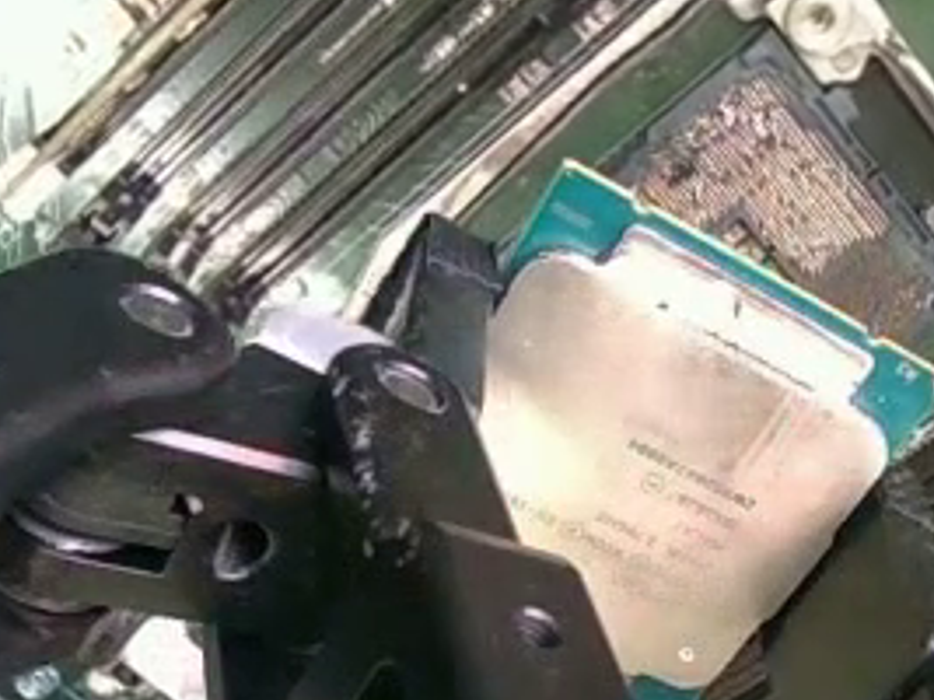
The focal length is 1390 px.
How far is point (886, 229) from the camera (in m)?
0.204
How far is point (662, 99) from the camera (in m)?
0.196
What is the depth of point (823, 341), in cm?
14.2
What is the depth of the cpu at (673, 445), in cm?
15.0
